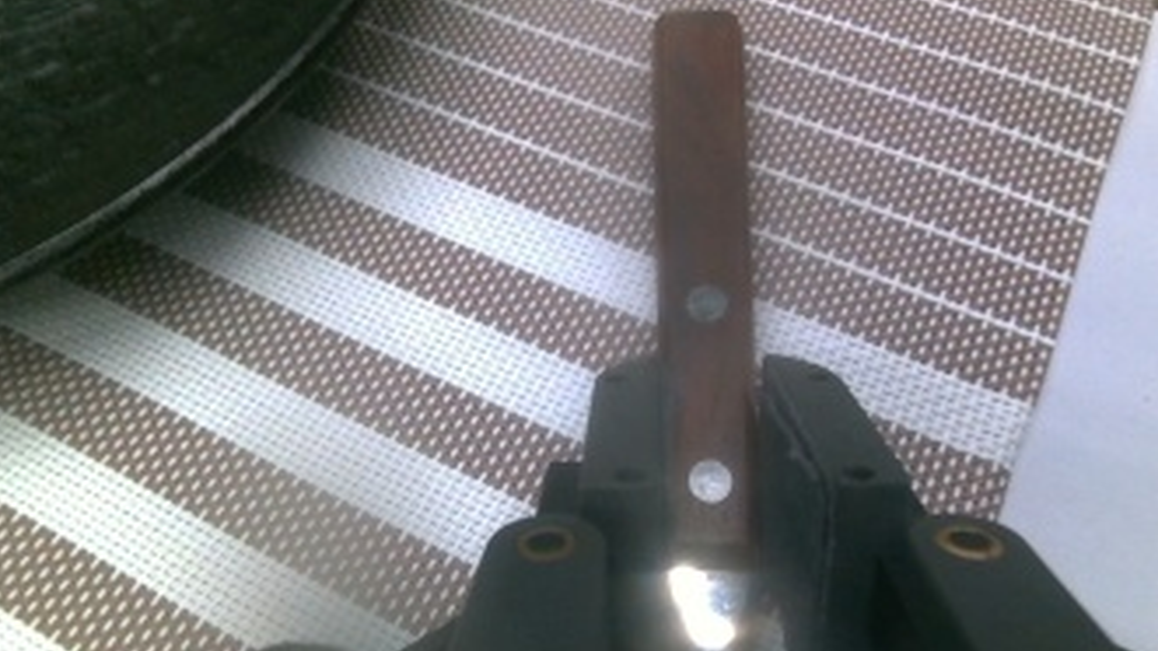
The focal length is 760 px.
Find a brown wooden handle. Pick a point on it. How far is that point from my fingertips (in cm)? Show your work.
Where the fingertips would meet: at (702, 421), depth ≈ 11.2 cm
Brown wooden handle: at (697, 36), depth ≈ 11.0 cm
Ahead = object depth - fingertip depth = 11.0 - 11.2 = -0.2 cm
Right of the fingertips ≈ -0.1 cm
Down from the fingertips ≈ -5.6 cm
Total distance = sqrt(ahead^2 + right^2 + down^2) = sqrt((-0.2)^2 + (-0.1)^2 + (-5.6)^2) = 5.6 cm
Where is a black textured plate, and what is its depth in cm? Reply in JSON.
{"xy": [96, 64], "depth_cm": 13.0}
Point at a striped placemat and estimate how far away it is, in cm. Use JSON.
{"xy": [232, 432], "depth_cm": 11.4}
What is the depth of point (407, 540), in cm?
10.7
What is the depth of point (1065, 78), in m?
0.14
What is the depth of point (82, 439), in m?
0.11
